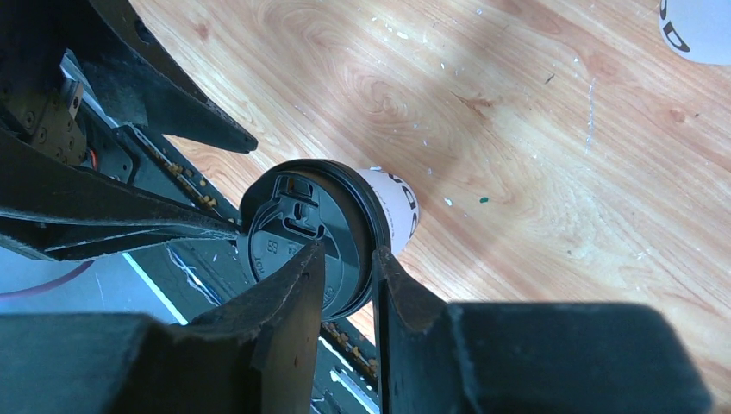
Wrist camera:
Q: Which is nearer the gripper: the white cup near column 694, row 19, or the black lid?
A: The black lid.
